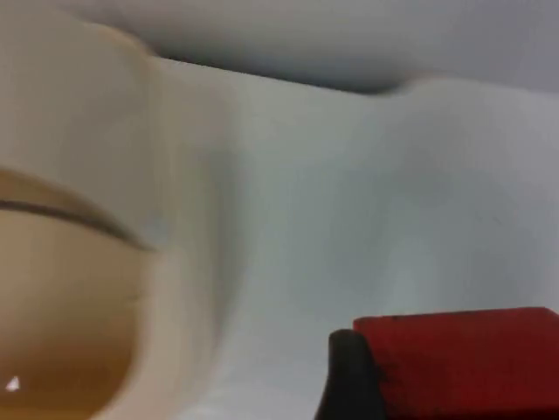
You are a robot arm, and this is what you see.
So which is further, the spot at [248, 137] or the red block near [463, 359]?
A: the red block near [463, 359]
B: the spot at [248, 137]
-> B: the spot at [248, 137]
